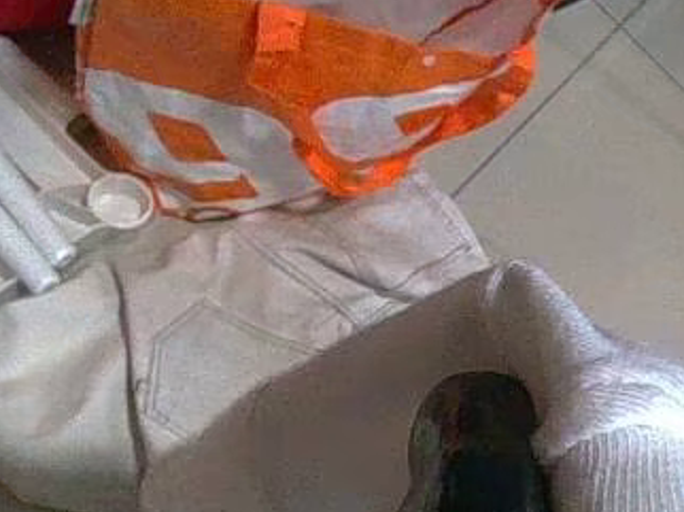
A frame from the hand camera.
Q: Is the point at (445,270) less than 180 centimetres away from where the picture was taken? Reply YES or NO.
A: YES.
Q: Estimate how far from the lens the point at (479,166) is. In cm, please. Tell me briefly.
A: From the lens, the point at (479,166) is about 103.4 centimetres away.
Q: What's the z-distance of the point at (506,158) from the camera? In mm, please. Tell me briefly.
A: The range from the camera to the point at (506,158) is 1051 millimetres.
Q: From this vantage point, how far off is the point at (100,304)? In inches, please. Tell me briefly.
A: Along the camera's viewing axis, the point at (100,304) is 31.3 inches out.
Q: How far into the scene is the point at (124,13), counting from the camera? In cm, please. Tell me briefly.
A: The point at (124,13) is at a depth of 65.0 centimetres.
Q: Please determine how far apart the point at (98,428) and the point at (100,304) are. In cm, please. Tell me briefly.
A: The distance of the point at (98,428) from the point at (100,304) is about 11.0 centimetres.
